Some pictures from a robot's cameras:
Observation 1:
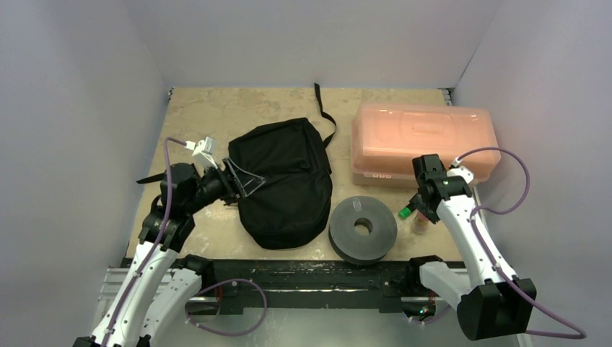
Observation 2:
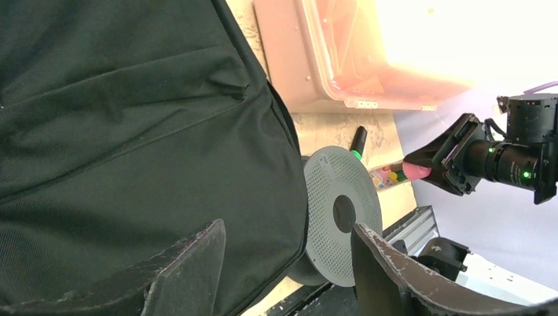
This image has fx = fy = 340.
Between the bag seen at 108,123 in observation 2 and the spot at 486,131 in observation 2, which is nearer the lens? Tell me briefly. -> Closer: the bag seen at 108,123 in observation 2
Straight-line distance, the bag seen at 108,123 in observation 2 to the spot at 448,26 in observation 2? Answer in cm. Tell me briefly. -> About 54.4 centimeters.
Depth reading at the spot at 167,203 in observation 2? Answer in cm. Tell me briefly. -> 30.4 centimeters or so.
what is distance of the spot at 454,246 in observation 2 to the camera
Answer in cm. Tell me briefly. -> 53.7 centimeters or so.
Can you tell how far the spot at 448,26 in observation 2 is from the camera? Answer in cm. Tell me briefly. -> About 56.0 centimeters.
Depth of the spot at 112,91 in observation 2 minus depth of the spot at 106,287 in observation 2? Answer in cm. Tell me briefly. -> Looks like 19.2 centimeters.
